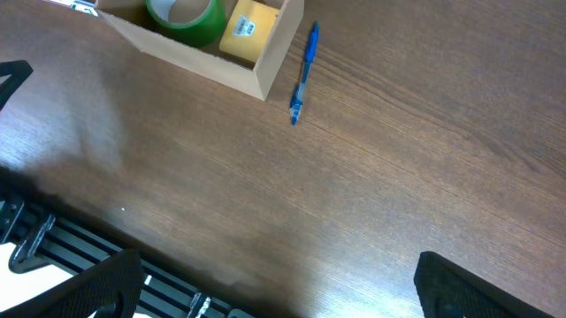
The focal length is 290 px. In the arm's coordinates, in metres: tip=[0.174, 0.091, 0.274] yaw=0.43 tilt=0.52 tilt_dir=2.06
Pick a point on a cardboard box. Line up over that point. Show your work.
Cardboard box: pixel (248, 78)
Spot straight below the gripper: (288, 203)
Offset right in the picture: about -0.043 m
Offset up in the picture: about 0.140 m
Picture right, in the arm's axes = (cos(yaw), sin(yaw)) = (cos(0.43), sin(0.43)) = (0.909, 0.417)
Picture up, in the arm's axes = (-sin(yaw), cos(yaw)) = (-0.417, 0.909)
Move = offset right * picture right + offset up * picture up = -0.043 * (0.909, 0.417) + 0.140 * (-0.417, 0.909) = (-0.097, 0.109) m
Target = tip + move = (0.174, 0.091) + (-0.097, 0.109) = (0.077, 0.200) m
Length of the move = sqrt((-0.097)^2 + 0.109^2) = 0.146 m
Lined up to begin with (within 0.02 m)? 0.146 >= 0.02, so no
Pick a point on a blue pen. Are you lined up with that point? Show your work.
Blue pen: pixel (313, 39)
Spot straight below the gripper: (288, 203)
Offset right in the picture: about 0.033 m
Offset up in the picture: about 0.220 m
Picture right, in the arm's axes = (cos(yaw), sin(yaw)) = (cos(0.43), sin(0.43)) = (0.909, 0.417)
Picture up, in the arm's axes = (-sin(yaw), cos(yaw)) = (-0.417, 0.909)
Move = offset right * picture right + offset up * picture up = 0.033 * (0.909, 0.417) + 0.220 * (-0.417, 0.909) = (-0.062, 0.214) m
Target = tip + move = (0.174, 0.091) + (-0.062, 0.214) = (0.112, 0.305) m
Length of the move = sqrt((-0.062)^2 + 0.214^2) = 0.223 m
Lined up (within 0.02 m)? 0.223 >= 0.02, so no
